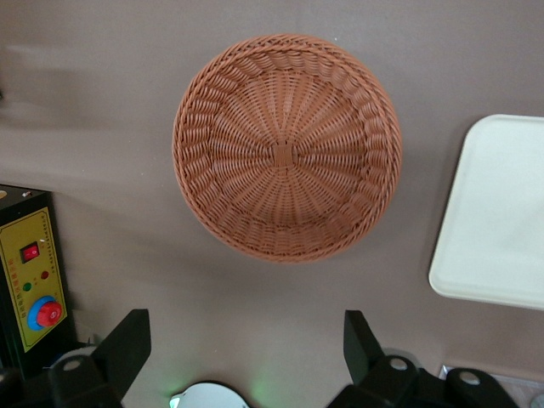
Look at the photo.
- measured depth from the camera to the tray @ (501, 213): 451 millimeters
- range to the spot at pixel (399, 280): 513 millimeters
